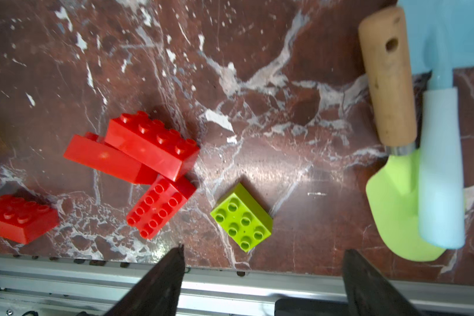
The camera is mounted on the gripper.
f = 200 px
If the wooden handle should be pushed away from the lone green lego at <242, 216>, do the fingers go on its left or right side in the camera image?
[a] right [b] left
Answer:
b
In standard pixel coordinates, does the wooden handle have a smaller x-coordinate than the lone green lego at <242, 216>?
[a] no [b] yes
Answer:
a
